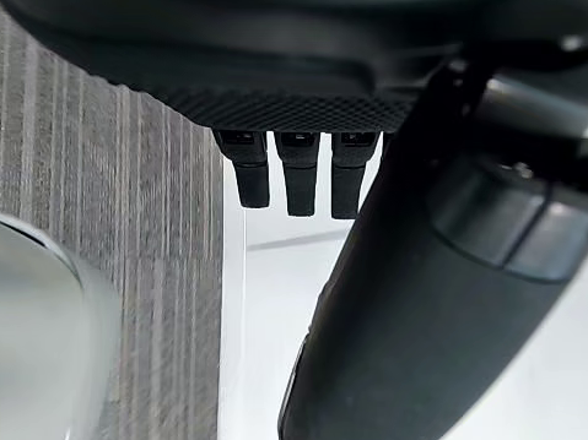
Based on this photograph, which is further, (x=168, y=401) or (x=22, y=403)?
(x=168, y=401)

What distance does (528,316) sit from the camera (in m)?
0.053

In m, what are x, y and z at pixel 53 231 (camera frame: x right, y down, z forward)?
(-0.340, 0.017, 0.548)

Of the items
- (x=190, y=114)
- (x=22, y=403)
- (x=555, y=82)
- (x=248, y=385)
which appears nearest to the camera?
(x=555, y=82)

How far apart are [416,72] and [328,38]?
1.4 cm

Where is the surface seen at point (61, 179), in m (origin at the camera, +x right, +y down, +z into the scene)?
(-0.333, -0.058, 0.561)

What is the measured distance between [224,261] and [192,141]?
0.219m

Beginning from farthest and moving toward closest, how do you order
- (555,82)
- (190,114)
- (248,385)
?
(248,385) → (190,114) → (555,82)

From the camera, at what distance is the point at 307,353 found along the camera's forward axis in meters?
0.076

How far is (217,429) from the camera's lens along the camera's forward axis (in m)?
0.633

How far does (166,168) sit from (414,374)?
63.3 cm

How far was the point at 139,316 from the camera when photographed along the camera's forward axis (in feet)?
1.936

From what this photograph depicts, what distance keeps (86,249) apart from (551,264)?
62.1 cm

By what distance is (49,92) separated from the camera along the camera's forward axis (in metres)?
0.565

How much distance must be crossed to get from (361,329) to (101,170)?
0.613 metres

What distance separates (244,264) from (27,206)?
0.307m

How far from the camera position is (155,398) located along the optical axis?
585 mm

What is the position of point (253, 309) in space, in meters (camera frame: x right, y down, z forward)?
(-0.061, 0.136, 0.555)

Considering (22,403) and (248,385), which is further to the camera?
(248,385)

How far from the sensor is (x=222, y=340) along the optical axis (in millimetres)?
648

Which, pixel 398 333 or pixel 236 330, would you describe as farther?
pixel 236 330

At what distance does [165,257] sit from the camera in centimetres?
62.2

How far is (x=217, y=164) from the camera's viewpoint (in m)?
0.687
